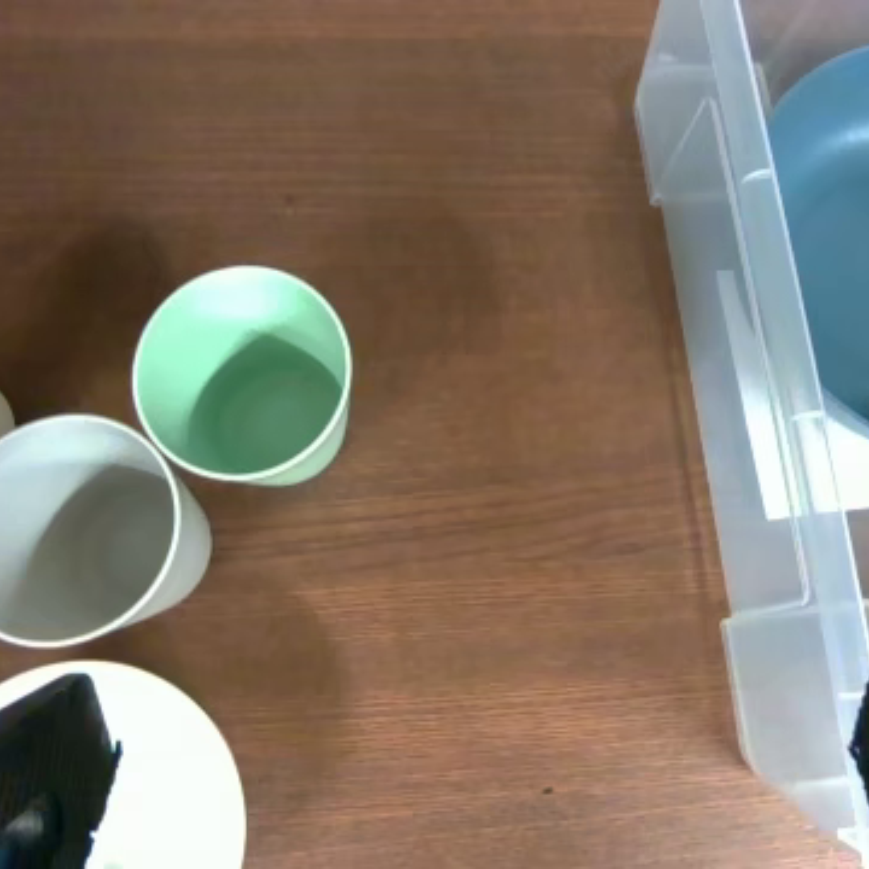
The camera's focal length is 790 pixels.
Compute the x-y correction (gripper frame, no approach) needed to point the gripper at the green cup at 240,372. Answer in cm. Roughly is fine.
left 11 cm and down 6 cm
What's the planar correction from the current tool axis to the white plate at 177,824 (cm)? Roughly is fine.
left 12 cm and down 20 cm
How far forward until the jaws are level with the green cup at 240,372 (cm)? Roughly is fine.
25 cm
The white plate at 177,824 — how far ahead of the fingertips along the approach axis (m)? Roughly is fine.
0.14 m
